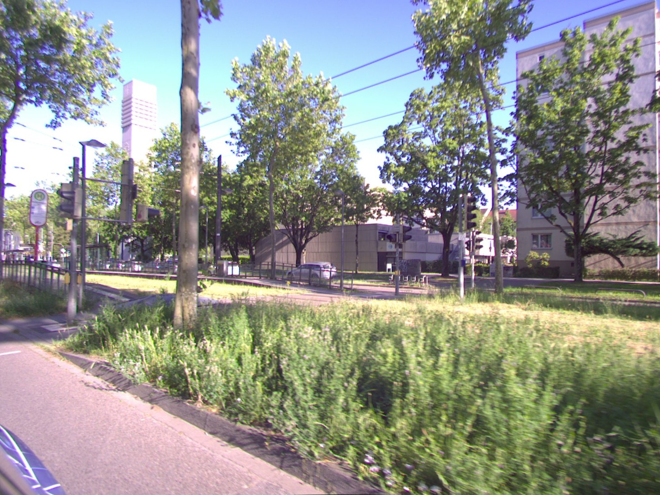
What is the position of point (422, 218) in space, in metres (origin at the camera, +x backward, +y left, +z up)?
(-34.35, -7.83, 2.44)

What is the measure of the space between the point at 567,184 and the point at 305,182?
76.7 feet

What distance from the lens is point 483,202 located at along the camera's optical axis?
2943 cm

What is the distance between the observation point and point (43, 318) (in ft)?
33.8

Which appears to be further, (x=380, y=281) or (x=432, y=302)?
(x=380, y=281)

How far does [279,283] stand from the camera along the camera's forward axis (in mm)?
21606

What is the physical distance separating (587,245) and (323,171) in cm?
2587

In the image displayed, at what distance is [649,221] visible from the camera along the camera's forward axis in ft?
97.7

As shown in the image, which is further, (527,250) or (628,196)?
(527,250)

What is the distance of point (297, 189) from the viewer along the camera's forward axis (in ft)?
159

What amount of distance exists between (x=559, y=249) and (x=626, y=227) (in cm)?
558

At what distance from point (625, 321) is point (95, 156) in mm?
42215

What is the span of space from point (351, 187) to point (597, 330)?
31409 mm

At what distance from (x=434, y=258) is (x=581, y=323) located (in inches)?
1698

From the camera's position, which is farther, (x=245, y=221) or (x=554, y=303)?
(x=245, y=221)

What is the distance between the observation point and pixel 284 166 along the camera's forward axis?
26770 millimetres

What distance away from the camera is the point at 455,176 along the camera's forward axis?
36070 millimetres

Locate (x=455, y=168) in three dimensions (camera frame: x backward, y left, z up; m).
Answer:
(-32.23, -9.98, 6.10)

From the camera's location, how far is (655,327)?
8.01 meters

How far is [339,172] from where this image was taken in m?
40.2

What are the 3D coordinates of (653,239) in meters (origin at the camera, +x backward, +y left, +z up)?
(-29.64, -23.99, 0.58)

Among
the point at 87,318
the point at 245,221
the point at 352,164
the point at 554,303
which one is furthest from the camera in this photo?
the point at 245,221

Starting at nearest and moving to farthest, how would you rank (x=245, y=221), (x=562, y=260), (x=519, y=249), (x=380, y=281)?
(x=380, y=281) < (x=562, y=260) < (x=519, y=249) < (x=245, y=221)
